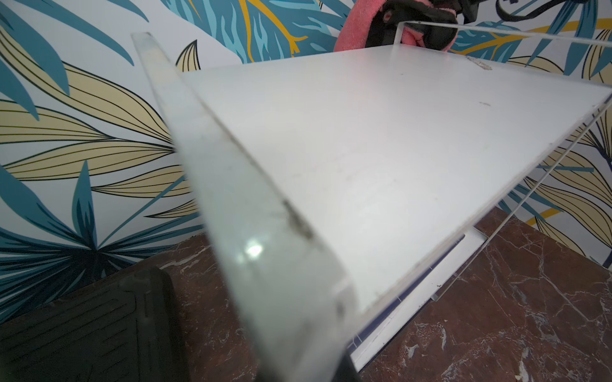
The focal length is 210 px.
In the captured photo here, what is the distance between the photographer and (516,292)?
411mm

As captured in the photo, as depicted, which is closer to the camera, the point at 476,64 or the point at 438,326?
the point at 476,64

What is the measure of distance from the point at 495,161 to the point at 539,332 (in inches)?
19.28

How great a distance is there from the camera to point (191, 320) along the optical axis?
359mm

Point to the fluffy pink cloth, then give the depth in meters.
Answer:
(350,36), 0.309 meters

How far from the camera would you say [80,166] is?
0.321 meters

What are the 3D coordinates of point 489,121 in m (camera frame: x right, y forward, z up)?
(0.092, 0.107, 0.033)

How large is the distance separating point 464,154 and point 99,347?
41.4cm

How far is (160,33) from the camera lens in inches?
11.90

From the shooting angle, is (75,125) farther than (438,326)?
No

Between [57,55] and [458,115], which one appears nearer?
[458,115]

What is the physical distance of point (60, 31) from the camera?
0.824ft

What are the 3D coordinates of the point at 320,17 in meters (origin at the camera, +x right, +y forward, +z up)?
(0.030, 0.426, 0.323)

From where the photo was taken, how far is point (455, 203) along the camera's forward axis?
6.1 cm

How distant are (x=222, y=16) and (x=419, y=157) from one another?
392mm

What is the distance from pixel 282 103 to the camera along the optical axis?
0.104 metres

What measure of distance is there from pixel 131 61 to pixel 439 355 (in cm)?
61.1

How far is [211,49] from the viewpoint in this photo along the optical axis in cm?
34.6
